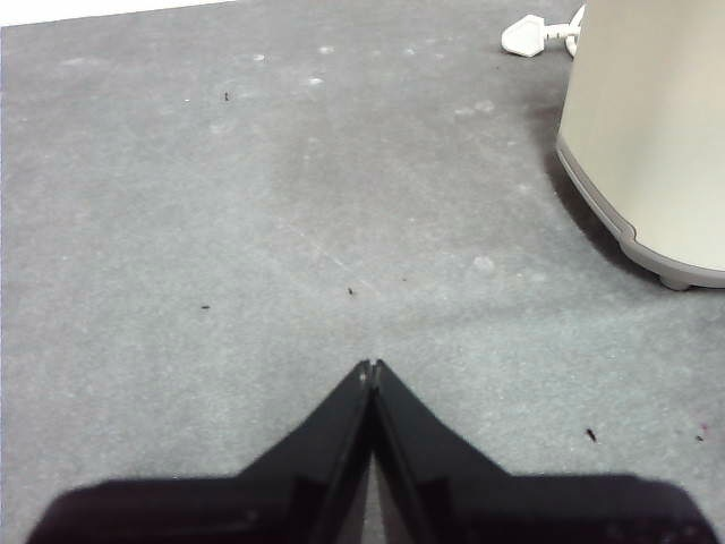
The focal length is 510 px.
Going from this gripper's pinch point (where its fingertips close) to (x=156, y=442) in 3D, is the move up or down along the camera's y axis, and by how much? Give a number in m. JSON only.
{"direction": "down", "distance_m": 0.041}

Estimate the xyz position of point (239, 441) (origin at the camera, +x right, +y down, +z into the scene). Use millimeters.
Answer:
(-52, 67, 204)

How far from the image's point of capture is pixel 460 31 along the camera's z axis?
0.51m

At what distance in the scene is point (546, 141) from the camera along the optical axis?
1.166ft

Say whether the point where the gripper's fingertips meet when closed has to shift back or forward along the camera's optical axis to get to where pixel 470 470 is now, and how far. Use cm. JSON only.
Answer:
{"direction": "back", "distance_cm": 5.4}

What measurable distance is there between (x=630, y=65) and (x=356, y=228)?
0.15m

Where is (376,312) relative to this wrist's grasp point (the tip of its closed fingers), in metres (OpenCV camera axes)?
(0.003, -0.008, 0.117)

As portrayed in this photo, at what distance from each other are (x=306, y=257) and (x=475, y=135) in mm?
166

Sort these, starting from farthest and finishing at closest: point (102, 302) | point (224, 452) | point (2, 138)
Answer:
1. point (2, 138)
2. point (102, 302)
3. point (224, 452)

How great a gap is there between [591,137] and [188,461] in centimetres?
24.0

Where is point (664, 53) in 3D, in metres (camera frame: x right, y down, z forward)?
(0.113, -0.085, 0.199)

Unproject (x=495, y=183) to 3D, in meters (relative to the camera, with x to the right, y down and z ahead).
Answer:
(0.078, -0.056, 0.323)

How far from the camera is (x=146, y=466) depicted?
19.9 centimetres

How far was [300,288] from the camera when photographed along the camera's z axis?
0.26m

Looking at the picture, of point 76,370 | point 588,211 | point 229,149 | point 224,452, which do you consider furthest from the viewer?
point 229,149

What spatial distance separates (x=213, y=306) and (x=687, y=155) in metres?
0.22

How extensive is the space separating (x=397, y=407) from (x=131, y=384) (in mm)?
168

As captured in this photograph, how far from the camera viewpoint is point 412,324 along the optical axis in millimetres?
243

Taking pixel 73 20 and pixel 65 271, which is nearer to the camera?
pixel 65 271

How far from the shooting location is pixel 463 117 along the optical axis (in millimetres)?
386

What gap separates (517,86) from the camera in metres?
0.42

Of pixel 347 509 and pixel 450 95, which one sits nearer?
pixel 347 509

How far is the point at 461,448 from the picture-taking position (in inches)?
3.41

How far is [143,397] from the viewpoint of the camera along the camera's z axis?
8.73 inches

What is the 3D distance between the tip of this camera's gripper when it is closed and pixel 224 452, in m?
0.10

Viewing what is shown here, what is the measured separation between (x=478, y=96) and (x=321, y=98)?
4.99 inches
